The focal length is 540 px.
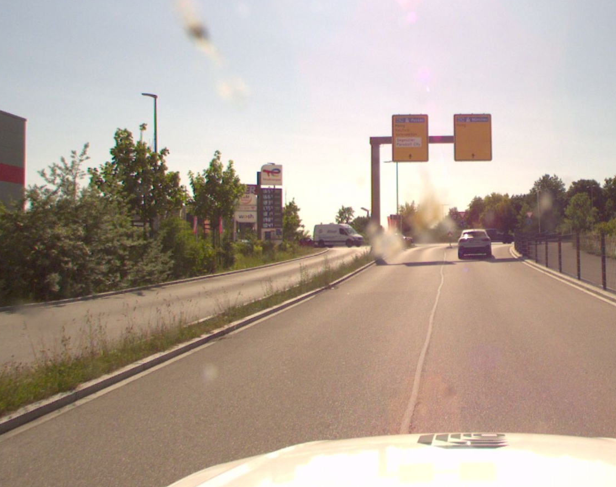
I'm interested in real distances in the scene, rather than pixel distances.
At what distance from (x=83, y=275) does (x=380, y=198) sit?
21214 mm

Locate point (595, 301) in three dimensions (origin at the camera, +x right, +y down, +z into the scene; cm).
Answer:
(591, 121, 999)

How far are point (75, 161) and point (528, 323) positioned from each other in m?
12.8

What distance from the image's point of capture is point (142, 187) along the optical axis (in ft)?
68.9

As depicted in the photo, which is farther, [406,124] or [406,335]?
[406,124]

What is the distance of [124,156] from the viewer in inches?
820

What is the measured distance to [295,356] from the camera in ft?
23.4

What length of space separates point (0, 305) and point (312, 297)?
21.3ft

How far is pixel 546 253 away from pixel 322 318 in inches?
470

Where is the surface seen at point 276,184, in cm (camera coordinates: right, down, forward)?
(-163, -390, 3759)

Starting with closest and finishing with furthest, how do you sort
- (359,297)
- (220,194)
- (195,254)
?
(359,297)
(195,254)
(220,194)

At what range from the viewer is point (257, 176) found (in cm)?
3751

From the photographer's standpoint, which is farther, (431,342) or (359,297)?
(359,297)

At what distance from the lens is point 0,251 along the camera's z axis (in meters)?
14.9

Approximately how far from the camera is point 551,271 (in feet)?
55.2

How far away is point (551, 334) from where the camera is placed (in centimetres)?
719

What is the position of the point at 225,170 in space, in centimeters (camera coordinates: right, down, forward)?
(-358, -349, 2790)

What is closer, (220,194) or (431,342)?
(431,342)

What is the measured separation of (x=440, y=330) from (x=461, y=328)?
338 mm

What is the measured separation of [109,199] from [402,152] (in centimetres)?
2002

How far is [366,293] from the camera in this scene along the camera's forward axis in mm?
14521

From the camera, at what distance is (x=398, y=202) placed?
49856 mm

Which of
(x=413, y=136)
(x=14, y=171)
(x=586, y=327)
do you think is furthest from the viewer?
(x=14, y=171)
